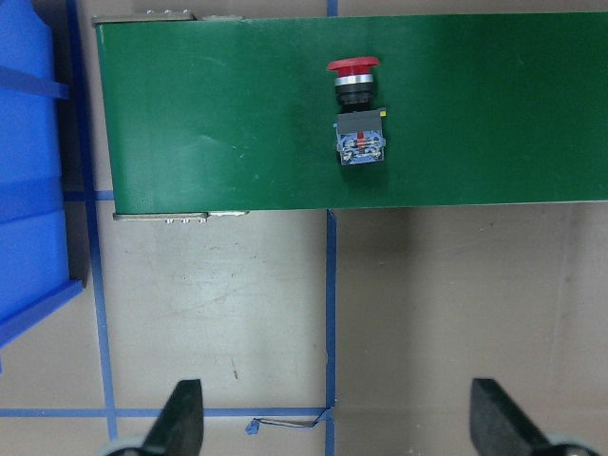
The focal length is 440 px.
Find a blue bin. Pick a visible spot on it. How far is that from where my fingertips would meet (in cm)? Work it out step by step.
Where the fingertips would meet: at (340, 387), depth ~ 16.0 cm
Blue bin: at (36, 285), depth ~ 38.8 cm
Ahead = object depth - fingertip depth = 38.8 - 16.0 = 22.8 cm
Right of the fingertips ~ -25.1 cm
Down from the fingertips ~ -0.8 cm
Total distance = sqrt(ahead**2 + right**2 + down**2) = sqrt(22.8**2 + (-25.1)**2 + (-0.8)**2) = 33.9 cm
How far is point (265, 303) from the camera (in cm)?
46.0
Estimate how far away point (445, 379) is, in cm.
47.7
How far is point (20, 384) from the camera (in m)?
0.475
